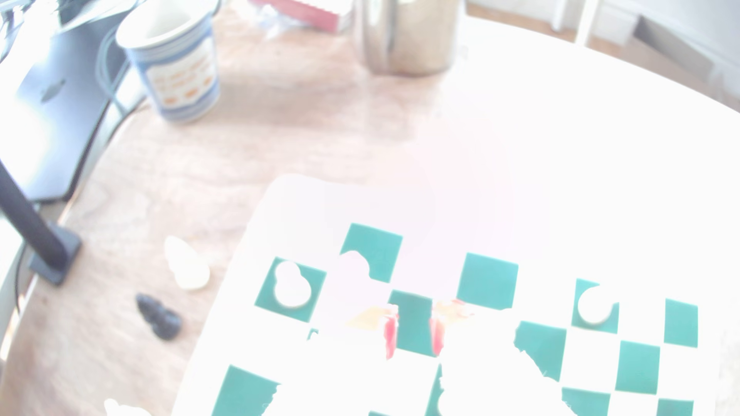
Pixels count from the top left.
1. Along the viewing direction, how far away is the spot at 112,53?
About 41.1 cm
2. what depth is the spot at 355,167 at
About 33.0 cm
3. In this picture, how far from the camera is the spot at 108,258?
About 28.2 cm
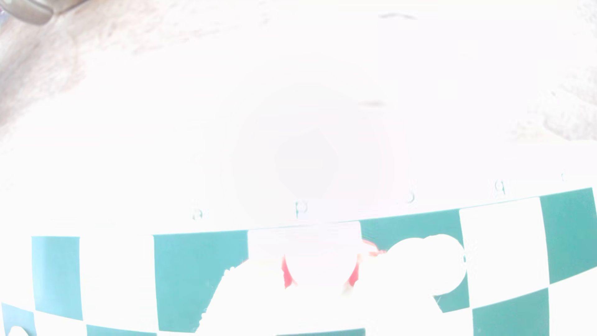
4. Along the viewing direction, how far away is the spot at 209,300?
About 12.1 cm
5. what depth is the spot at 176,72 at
About 15.2 cm
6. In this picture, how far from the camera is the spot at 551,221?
About 12.5 cm
